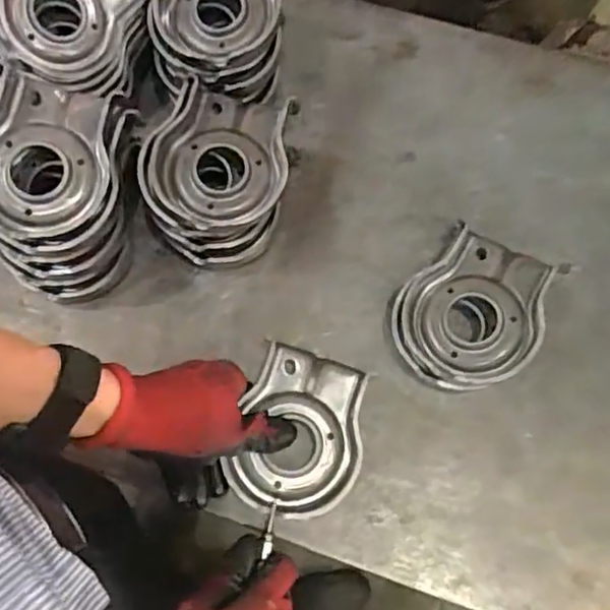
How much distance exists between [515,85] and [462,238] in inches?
7.27

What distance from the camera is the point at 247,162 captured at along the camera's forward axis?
505mm

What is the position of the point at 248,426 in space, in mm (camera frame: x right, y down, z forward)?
(-40, 85, 441)

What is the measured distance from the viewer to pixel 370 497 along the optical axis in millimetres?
472

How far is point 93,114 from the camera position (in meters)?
0.487

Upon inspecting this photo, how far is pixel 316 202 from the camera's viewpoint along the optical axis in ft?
1.803

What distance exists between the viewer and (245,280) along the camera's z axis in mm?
538

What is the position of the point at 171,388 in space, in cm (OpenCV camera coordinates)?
(-8.7, 5.5, 41.0)

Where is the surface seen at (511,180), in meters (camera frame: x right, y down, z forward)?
(0.186, -0.112, 0.565)

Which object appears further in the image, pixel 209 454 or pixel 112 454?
pixel 112 454

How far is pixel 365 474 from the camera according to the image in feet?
1.576

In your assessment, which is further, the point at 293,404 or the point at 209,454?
the point at 293,404

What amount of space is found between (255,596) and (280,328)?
20.4 centimetres

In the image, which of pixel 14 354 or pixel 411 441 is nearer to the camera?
pixel 14 354

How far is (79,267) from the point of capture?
19.31 inches

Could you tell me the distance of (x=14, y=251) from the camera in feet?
1.549

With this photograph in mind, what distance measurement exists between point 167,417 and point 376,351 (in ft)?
0.621

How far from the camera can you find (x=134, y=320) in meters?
0.527

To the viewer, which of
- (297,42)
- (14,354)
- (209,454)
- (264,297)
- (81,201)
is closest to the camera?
(14,354)

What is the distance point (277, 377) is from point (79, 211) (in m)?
0.194

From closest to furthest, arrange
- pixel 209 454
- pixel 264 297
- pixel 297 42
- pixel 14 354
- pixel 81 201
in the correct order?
1. pixel 14 354
2. pixel 209 454
3. pixel 81 201
4. pixel 264 297
5. pixel 297 42

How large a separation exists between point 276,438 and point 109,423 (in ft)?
0.442

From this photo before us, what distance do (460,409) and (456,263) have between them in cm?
11.7
